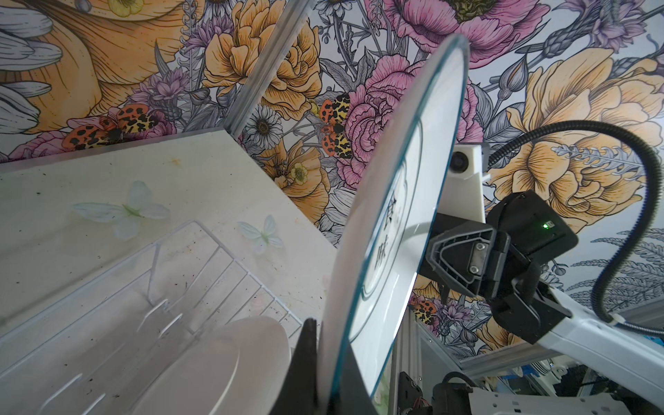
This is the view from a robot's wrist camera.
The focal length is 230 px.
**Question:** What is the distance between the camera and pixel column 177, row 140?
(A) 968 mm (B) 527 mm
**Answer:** B

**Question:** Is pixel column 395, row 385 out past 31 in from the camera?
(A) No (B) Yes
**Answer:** A

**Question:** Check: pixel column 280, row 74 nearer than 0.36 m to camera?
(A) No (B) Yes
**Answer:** A

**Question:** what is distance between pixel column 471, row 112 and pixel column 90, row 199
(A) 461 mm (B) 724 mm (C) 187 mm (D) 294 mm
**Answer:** B

